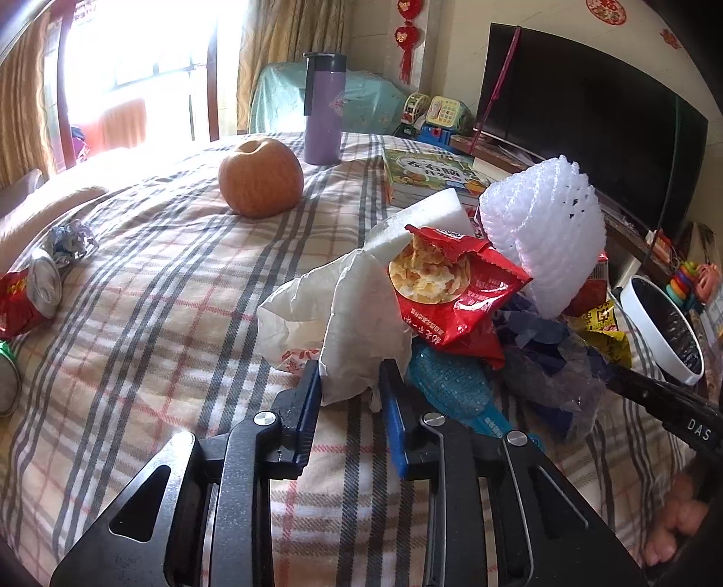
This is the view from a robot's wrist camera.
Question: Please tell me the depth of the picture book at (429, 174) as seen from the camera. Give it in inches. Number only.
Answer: 14.2

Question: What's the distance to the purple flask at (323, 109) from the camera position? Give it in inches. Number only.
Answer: 14.2

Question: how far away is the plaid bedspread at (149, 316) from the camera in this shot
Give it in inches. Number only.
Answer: 6.2

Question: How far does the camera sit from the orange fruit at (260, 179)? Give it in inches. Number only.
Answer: 9.8

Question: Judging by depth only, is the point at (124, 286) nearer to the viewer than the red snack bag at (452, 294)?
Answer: No

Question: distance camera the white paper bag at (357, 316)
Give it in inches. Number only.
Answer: 4.1

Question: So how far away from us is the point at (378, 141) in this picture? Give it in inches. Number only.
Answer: 20.8

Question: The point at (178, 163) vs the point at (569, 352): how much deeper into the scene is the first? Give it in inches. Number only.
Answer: 12.1

